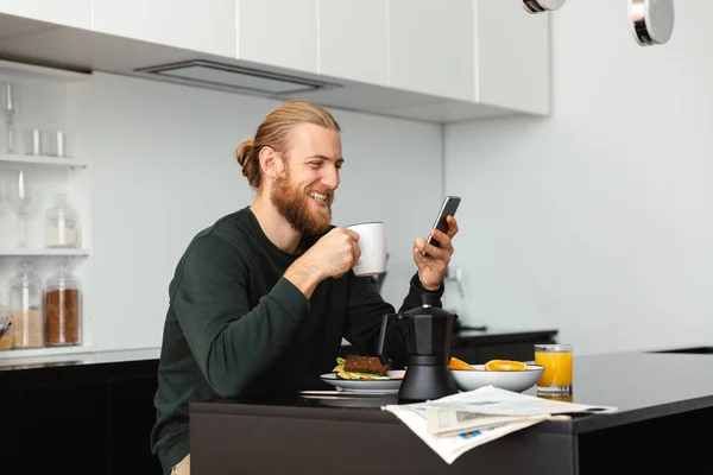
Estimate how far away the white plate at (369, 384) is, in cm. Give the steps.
Edge pixels: (321, 379), (403, 379)
Actual span: about 13.1 cm
Span in pixels = 403 - 321 = 82 px
Focal length: about 1100 px
Distance from the camera = focal length * actual span / span in pixels = 1100 * 13.1 / 82 = 175.7 cm
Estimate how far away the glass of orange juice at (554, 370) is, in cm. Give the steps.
Edge pixels: (553, 344), (553, 395)
Actual span: about 8.2 cm
Span in pixels = 395 - 344 = 51 px
Distance from the camera = focal length * actual span / span in pixels = 1100 * 8.2 / 51 = 176.9 cm
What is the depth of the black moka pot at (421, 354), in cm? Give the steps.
Edge pixels: (423, 293), (423, 401)
Actual span: about 16.2 cm
Span in pixels = 401 - 293 = 108 px
Distance from the camera = focal length * actual span / span in pixels = 1100 * 16.2 / 108 = 165.0 cm
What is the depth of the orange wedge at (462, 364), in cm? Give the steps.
Edge pixels: (448, 360), (473, 368)
Actual span: about 4.1 cm
Span in pixels = sqrt((473 - 448)^2 + (368 - 360)^2) = 26 px
Distance from the camera = focal length * actual span / span in pixels = 1100 * 4.1 / 26 = 173.5 cm
